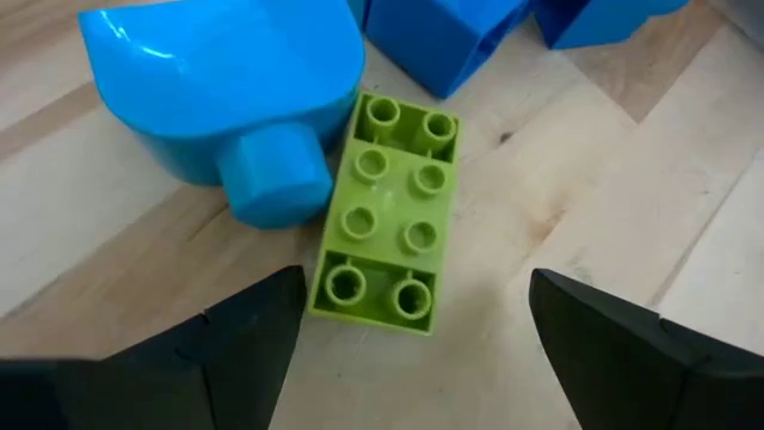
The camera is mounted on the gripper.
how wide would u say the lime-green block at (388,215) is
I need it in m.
0.03 metres
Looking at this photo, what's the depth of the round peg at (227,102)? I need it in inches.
I'd say 4 inches.
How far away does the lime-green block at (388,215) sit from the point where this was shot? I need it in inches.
The depth is 4 inches.
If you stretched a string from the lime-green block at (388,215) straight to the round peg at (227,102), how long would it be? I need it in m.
They're about 0.05 metres apart.
